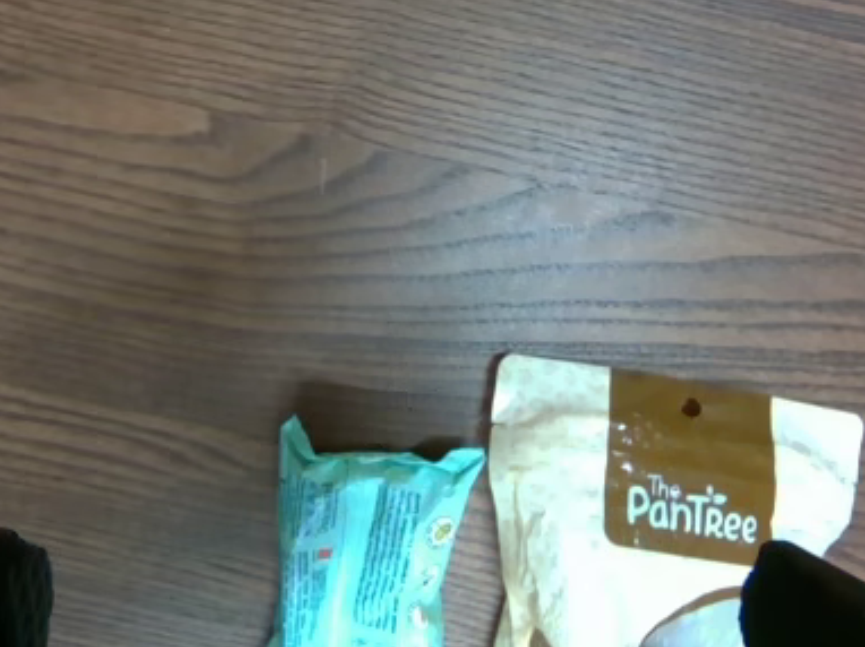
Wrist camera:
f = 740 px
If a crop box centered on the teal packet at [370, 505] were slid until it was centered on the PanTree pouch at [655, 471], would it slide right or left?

Right.

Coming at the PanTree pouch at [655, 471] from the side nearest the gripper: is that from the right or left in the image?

Left.

